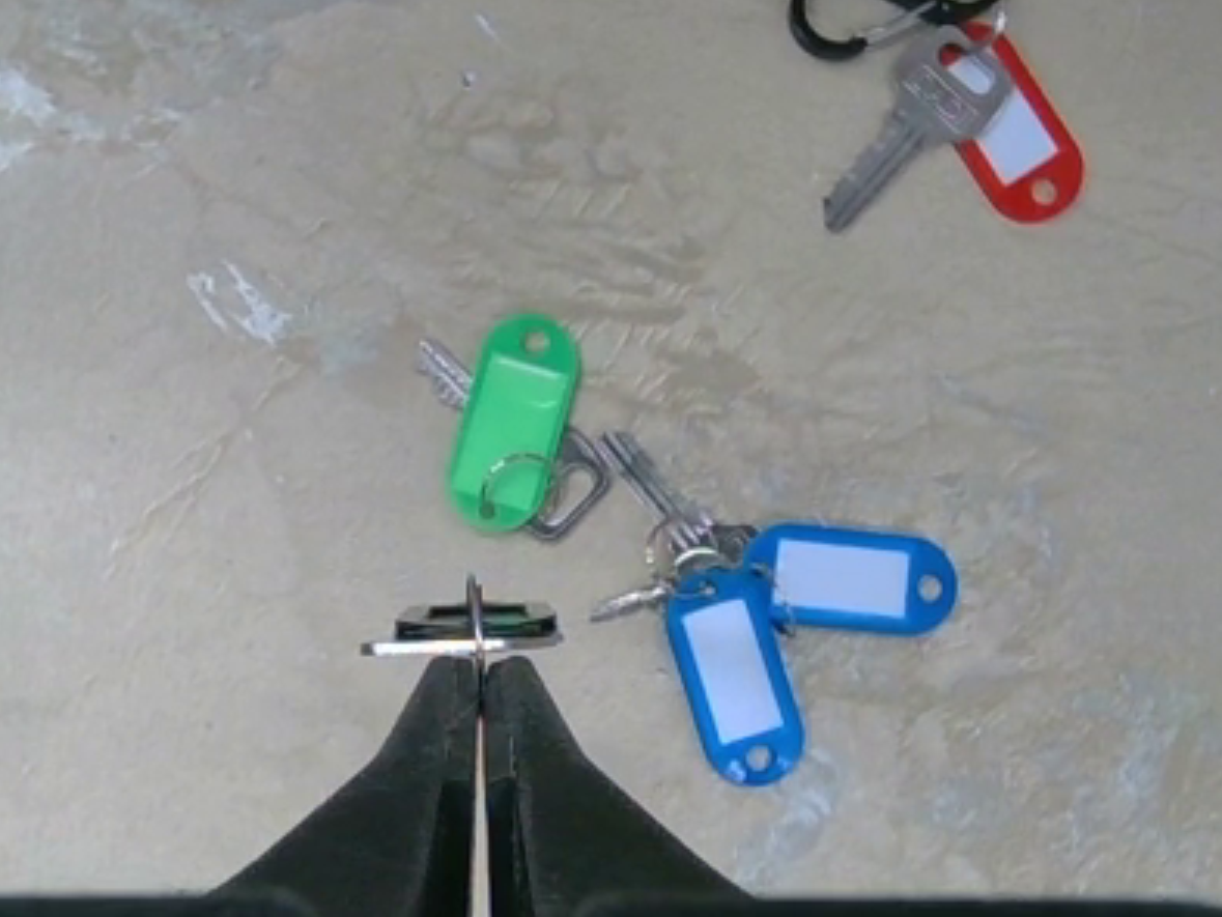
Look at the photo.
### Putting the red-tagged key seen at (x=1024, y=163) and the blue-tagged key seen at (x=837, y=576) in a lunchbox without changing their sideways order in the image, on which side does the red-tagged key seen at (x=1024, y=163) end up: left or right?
right

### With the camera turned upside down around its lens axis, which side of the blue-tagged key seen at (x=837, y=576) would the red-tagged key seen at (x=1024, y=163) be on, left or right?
left

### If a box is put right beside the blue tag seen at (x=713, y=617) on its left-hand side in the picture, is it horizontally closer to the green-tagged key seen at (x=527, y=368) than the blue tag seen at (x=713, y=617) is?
yes

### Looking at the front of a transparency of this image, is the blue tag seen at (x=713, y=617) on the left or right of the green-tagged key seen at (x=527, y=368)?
right

